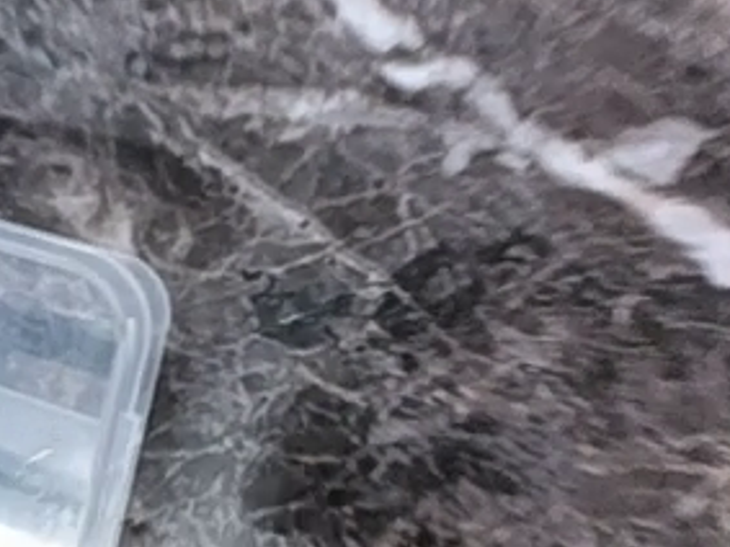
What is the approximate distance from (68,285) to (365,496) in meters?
0.051

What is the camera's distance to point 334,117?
0.378 feet

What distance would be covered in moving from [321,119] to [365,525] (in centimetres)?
5.6

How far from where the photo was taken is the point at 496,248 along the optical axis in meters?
0.115

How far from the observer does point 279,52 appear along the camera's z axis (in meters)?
0.115

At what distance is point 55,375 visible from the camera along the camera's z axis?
0.120m

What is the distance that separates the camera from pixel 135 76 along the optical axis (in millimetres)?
116

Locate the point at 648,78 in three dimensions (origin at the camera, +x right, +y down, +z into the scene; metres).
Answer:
(0.038, -0.025, 0.112)

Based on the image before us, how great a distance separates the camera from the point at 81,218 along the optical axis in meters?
0.119

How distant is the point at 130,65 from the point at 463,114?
1.80 inches

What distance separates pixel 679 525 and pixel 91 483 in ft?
0.275

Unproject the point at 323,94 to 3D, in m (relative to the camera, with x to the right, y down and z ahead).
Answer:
(-0.005, -0.024, 0.115)

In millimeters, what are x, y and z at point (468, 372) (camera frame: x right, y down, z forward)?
(14, 13, 117)

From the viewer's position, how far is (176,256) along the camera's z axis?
0.118 metres

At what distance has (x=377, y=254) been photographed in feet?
0.382

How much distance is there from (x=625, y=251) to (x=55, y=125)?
0.263ft

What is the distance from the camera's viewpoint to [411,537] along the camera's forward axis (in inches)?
4.72

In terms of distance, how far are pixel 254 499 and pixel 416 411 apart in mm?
26
